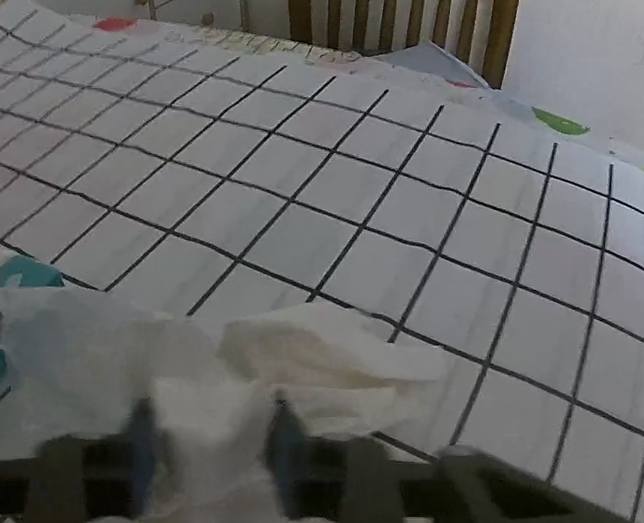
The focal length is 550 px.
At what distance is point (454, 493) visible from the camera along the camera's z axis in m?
0.08

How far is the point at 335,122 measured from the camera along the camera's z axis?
329mm

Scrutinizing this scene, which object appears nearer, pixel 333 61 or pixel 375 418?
pixel 375 418

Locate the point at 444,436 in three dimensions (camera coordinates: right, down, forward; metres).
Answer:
(0.045, 0.060, 0.189)

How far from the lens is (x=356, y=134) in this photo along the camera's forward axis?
0.32 meters

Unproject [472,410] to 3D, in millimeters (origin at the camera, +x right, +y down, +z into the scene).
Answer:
(57, 53, 196)

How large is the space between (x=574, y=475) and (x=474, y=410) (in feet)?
0.15

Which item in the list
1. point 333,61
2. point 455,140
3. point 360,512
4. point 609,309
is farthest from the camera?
point 333,61

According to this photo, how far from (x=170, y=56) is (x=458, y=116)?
0.717 feet

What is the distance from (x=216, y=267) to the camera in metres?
0.24

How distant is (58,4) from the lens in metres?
0.64

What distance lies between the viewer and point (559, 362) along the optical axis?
8.36 inches

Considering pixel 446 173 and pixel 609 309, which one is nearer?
pixel 609 309

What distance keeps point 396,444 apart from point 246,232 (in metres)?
0.12

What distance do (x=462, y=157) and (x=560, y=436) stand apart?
0.561 feet

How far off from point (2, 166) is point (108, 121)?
74mm

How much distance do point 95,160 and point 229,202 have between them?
92 millimetres

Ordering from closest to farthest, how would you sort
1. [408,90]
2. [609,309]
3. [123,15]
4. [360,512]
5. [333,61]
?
[360,512]
[609,309]
[408,90]
[333,61]
[123,15]

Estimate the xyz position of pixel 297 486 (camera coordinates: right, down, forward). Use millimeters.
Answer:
(-3, 38, 90)

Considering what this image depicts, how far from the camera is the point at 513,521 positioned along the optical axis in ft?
0.22

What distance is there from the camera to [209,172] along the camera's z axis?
0.960 ft

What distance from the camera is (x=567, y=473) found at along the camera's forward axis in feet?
0.58

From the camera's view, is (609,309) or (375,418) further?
(609,309)
